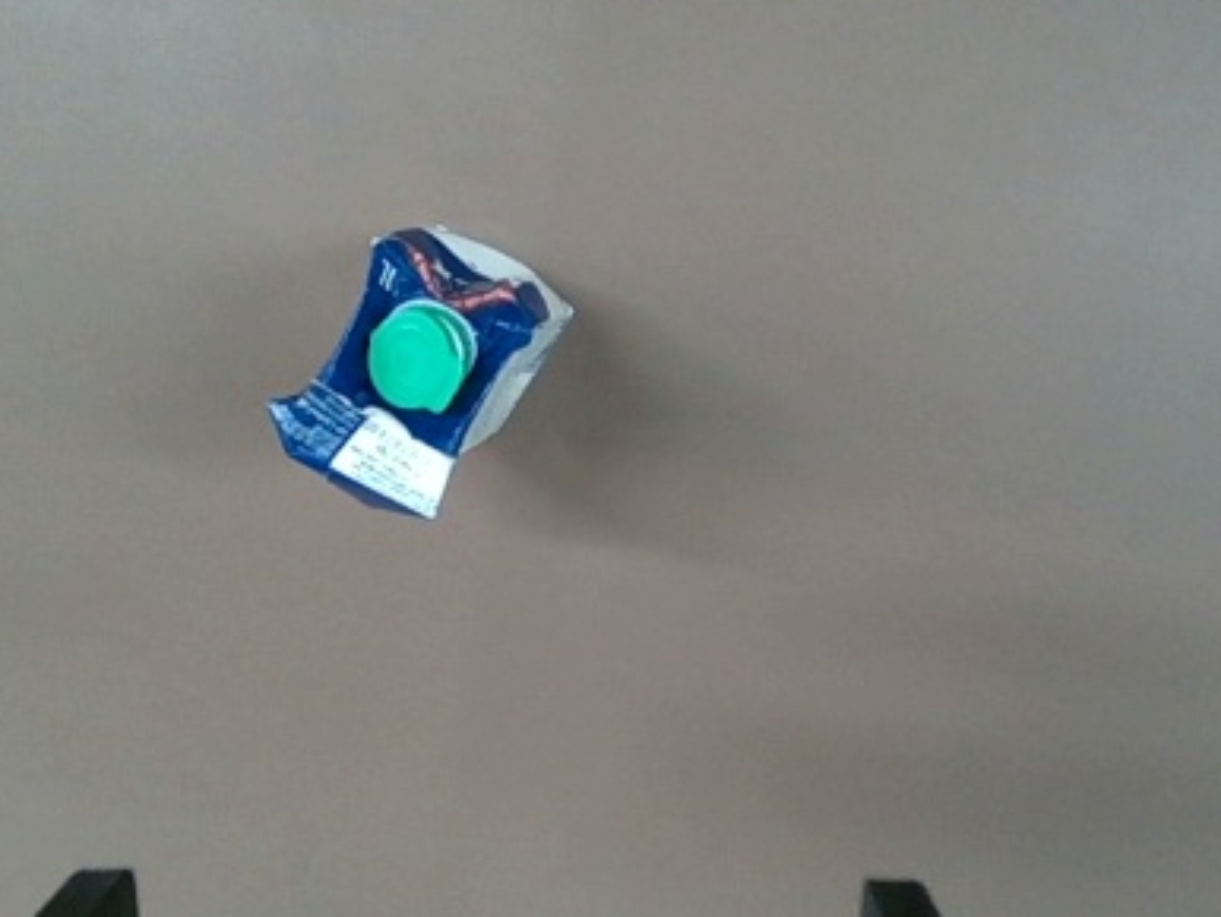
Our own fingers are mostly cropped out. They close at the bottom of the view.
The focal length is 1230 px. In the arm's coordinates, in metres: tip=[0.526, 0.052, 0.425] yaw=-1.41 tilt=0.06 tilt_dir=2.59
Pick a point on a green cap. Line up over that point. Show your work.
Green cap: at (419, 349)
Going straight down, the gripper lands at: (596, 444)
Gap right in the picture ≈ -0.051 m
Gap up in the picture ≈ 0.058 m
Picture right, in the arm's axes = (cos(yaw), sin(yaw)) = (cos(-1.41), sin(-1.41)) = (0.160, -0.987)
Picture up, in the arm's axes = (-sin(yaw), cos(yaw)) = (0.987, 0.160)
Move = gap right * picture right + gap up * picture up = -0.051 * (0.160, -0.987) + 0.058 * (0.987, 0.160) = (0.049, 0.060) m
Target = tip + move = (0.526, 0.052) + (0.049, 0.060) = (0.575, 0.112) m
Length of the move = sqrt(0.049^2 + 0.060^2) = 0.077 m
Lined up before the move (within 0.02 m)? 0.077 >= 0.02, so no
